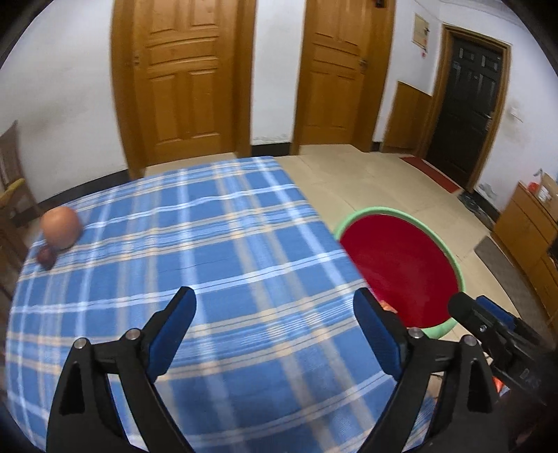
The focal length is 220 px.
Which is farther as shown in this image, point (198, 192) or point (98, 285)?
point (198, 192)

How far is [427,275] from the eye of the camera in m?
0.34

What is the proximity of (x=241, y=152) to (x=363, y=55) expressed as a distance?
1.59m

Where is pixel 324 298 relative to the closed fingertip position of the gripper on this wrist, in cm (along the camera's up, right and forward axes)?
(-3.5, 4.9, 7.9)

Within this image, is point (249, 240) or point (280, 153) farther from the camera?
point (280, 153)

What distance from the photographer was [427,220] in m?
1.27

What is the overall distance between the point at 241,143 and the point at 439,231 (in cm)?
161.5

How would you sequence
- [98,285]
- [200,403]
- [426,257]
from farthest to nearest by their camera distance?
[426,257] → [98,285] → [200,403]

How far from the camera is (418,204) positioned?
1415 millimetres

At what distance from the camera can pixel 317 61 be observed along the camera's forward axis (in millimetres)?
1419

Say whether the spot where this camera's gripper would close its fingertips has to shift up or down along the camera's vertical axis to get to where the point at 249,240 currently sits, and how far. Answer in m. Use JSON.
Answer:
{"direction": "up", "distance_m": 0.023}

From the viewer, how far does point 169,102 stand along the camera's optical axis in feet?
4.18

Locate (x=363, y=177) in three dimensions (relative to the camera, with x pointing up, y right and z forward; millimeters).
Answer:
(430, 708, 1610)

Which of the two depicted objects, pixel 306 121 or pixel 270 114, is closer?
pixel 270 114

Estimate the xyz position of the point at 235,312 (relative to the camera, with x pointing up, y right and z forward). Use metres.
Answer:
(-0.078, -0.039, 0.193)

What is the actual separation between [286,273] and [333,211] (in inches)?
42.56

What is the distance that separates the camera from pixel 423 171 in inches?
76.44

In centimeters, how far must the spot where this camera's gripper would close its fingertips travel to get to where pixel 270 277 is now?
9.5

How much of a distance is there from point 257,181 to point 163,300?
0.24 metres

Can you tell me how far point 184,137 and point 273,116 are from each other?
2.428ft

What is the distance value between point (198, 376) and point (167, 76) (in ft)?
5.76

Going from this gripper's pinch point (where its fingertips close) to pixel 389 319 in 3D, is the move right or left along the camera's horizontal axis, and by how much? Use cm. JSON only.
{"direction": "right", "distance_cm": 5.0}

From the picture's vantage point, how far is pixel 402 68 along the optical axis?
143.9cm

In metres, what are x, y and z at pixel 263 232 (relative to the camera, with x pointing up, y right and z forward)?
(-0.002, -0.016, 0.272)

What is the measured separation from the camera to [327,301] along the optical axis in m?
0.21

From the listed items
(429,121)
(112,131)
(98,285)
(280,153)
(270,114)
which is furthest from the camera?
(429,121)

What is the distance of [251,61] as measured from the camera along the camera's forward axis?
112.0 centimetres
